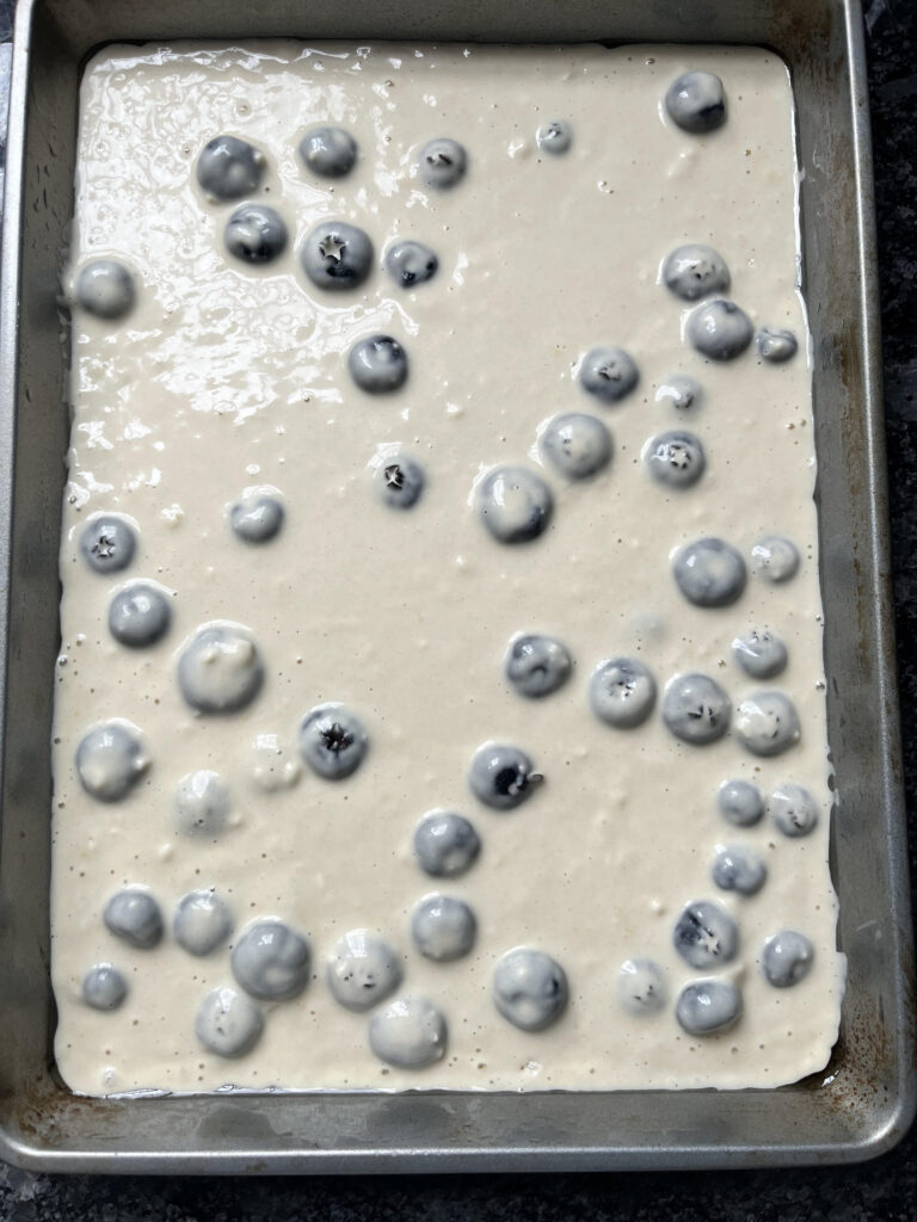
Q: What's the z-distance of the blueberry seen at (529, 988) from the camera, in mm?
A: 490 mm
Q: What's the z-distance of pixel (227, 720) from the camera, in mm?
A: 501 mm
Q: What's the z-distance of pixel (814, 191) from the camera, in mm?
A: 521 mm
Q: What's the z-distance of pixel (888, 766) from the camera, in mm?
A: 481 mm
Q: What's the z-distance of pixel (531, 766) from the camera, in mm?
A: 501 mm
